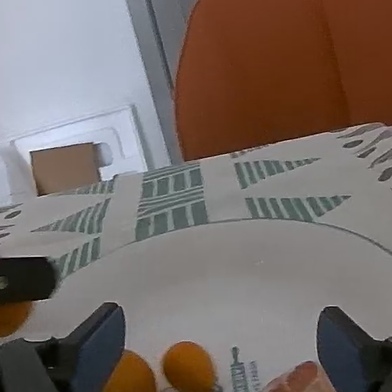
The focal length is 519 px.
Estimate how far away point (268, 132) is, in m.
0.699
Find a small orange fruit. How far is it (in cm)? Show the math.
Location: (188, 366)
Edges: (163, 375), (214, 366)
Apparent span = sqrt((214 - 163)**2 + (375 - 366)**2) = 52 px
Real span ~ 2.2 cm
Depth = focal length * real span / apparent span = 519 * 2.2 / 52 = 22.0 cm
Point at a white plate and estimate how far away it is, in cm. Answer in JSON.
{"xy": [377, 281], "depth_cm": 22.7}
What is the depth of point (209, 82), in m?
0.684
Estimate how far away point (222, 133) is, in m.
0.680
